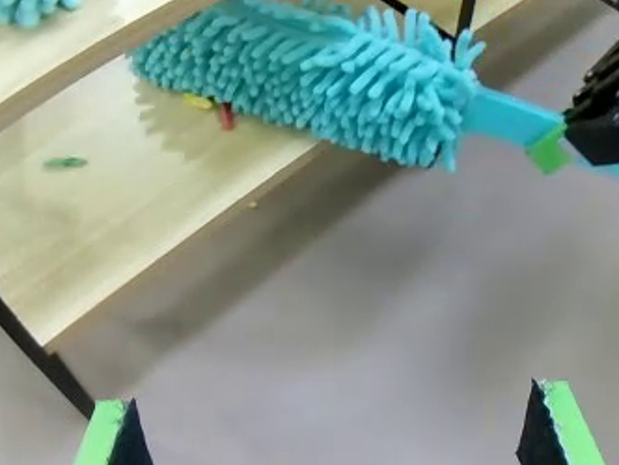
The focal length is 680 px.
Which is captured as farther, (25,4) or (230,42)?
(230,42)

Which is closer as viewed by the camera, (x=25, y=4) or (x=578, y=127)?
(x=25, y=4)

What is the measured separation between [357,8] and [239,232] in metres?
0.23

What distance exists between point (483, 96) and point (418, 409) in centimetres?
26.8

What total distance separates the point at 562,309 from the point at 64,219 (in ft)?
1.42

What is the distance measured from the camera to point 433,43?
419mm

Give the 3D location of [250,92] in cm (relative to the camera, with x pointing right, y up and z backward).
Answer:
(-4.2, 9.8, -46.9)

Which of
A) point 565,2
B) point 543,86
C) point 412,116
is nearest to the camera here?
point 412,116

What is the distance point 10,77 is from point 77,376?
346mm

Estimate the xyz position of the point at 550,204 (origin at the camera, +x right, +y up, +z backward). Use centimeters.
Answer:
(24.2, 2.8, -65.2)

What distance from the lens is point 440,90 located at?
411 mm

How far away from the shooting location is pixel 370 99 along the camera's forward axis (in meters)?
0.42

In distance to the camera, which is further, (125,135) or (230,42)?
(125,135)

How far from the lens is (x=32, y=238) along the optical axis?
446mm

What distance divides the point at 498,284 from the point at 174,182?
0.31 metres

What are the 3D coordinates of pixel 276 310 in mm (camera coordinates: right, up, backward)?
(-29, -69, -592)

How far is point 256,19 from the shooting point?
1.458 ft

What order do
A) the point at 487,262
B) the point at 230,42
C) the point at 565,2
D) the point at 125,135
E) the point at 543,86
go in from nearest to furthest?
the point at 230,42 → the point at 125,135 → the point at 487,262 → the point at 543,86 → the point at 565,2

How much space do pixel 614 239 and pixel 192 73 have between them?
0.43 meters

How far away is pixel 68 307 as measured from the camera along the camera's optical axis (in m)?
0.42

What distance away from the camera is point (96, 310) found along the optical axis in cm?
42.0

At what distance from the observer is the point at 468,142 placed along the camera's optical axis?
693 mm

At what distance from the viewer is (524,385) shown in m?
0.55
